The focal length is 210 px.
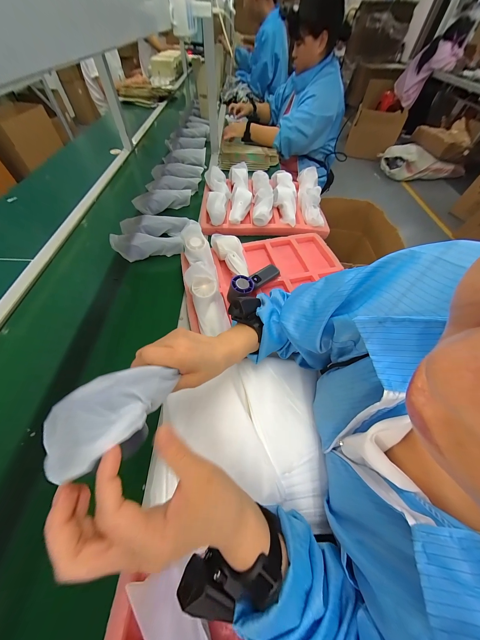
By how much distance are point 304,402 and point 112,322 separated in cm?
55.2

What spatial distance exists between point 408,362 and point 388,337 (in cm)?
2.6

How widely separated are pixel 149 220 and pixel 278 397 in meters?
0.604

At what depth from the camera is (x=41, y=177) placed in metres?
0.790

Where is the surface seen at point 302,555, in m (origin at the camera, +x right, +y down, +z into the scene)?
(0.060, 0.226, 0.203)

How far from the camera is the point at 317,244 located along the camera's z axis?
25.64 inches

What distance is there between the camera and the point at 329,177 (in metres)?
1.230

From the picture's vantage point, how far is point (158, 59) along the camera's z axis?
1578 mm

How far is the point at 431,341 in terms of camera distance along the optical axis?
16.8 cm

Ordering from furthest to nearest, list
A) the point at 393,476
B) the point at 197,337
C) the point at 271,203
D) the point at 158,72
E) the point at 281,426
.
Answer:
1. the point at 158,72
2. the point at 271,203
3. the point at 281,426
4. the point at 197,337
5. the point at 393,476

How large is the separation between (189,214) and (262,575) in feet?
2.989

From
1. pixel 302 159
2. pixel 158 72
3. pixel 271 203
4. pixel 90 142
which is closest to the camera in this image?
pixel 271 203

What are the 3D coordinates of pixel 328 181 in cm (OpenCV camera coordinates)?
(52.4, -82.1, 125.3)

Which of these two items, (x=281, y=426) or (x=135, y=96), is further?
(x=135, y=96)

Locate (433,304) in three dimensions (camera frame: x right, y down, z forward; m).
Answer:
(0.157, -0.012, 0.172)

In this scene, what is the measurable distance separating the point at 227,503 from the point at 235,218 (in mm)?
669

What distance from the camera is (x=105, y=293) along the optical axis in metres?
0.581

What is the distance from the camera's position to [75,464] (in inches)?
5.63

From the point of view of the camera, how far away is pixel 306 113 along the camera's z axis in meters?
0.959

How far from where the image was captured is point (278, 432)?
1.131ft

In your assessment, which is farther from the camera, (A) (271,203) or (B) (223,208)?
(A) (271,203)

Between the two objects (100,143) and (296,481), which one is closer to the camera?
(296,481)

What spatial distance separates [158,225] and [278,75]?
1.526 metres
